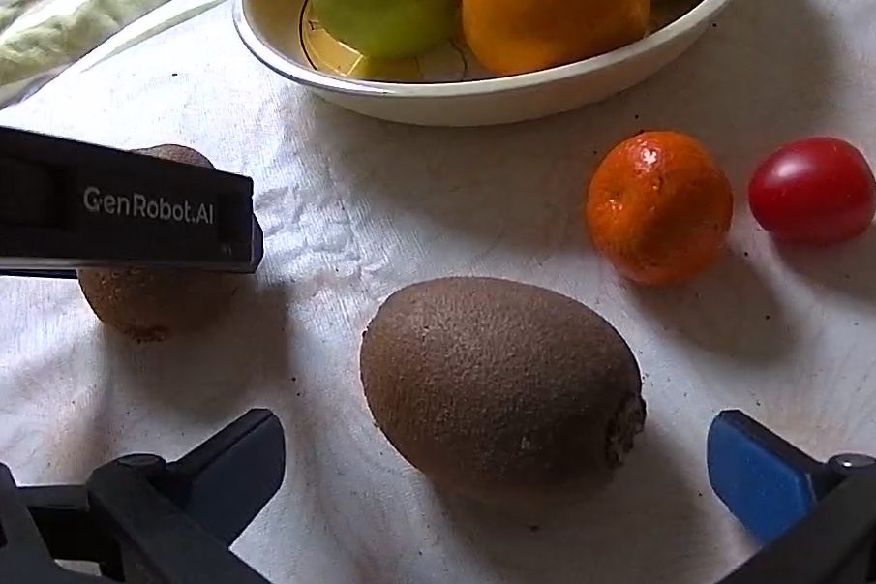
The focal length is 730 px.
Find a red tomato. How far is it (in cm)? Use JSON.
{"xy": [816, 192], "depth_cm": 17.2}
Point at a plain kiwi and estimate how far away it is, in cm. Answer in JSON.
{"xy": [498, 384], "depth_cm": 14.2}
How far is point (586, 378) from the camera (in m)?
0.14
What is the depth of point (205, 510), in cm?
9.7
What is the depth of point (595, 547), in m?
0.15
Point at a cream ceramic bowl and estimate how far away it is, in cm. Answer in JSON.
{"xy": [482, 91], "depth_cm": 19.2}
